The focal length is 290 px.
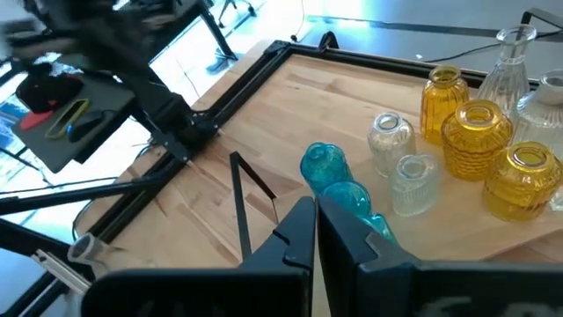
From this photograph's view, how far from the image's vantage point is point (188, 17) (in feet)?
3.268

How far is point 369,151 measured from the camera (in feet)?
1.723

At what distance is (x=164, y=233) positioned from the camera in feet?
1.967

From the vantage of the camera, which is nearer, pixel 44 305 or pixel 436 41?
pixel 44 305

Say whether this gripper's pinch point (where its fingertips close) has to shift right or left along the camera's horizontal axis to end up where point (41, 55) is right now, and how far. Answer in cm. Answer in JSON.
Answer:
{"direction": "left", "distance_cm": 25.6}

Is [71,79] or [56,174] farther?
[71,79]

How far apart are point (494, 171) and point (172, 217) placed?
1.887 feet

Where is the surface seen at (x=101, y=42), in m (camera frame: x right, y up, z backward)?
(-0.202, 0.126, -0.309)

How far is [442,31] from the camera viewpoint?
1891 mm

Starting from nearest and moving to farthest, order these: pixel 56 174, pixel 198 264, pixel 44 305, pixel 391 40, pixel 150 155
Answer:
pixel 198 264 < pixel 44 305 < pixel 150 155 < pixel 56 174 < pixel 391 40

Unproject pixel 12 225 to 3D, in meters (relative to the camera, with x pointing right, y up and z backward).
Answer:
(-0.499, -0.122, -0.517)

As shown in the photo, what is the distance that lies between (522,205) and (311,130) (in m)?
0.381

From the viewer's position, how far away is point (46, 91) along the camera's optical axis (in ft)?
3.521

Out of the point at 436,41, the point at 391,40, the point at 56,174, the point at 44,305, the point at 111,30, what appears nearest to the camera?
the point at 111,30

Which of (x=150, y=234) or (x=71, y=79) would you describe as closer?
(x=150, y=234)

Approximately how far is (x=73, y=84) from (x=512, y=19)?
7.661 ft

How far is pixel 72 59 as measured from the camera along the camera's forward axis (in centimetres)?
31.6

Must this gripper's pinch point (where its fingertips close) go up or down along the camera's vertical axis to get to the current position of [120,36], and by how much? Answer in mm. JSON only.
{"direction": "up", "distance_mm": 155}

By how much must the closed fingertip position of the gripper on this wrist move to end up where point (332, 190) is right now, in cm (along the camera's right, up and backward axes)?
(4.3, -1.9, -23.1)

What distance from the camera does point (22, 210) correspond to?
1.684ft

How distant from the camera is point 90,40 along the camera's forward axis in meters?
0.304

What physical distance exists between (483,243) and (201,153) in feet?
1.937

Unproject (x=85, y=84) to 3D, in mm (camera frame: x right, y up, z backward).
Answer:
(-798, 295, -1124)

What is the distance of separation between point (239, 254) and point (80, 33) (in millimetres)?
386

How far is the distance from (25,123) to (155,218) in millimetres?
934

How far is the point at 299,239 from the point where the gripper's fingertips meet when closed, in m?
0.040

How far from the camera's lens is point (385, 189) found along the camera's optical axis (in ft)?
1.377
